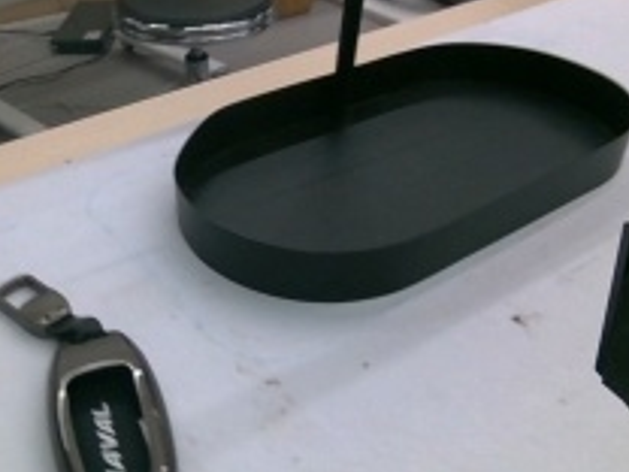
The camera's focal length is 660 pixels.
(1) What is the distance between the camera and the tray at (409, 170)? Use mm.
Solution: 394
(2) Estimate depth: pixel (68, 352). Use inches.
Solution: 9.5
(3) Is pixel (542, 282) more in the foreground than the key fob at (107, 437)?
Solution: nope
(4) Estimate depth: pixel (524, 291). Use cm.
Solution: 31.4
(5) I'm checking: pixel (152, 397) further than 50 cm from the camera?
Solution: nope
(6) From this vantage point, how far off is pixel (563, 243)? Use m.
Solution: 0.348
